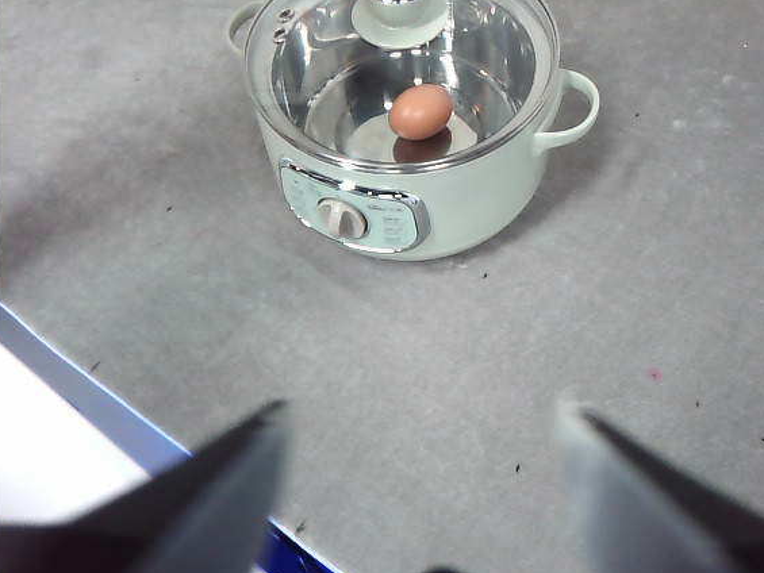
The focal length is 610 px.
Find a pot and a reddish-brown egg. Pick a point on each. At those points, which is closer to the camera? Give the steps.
Pot: pixel (438, 204), depth ≈ 44.5 cm
Reddish-brown egg: pixel (421, 111), depth ≈ 50.8 cm
Compare the depths: 44.5 < 50.8
Answer: pot
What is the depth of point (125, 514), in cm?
8.1
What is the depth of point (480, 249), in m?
0.539
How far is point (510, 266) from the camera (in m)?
0.529
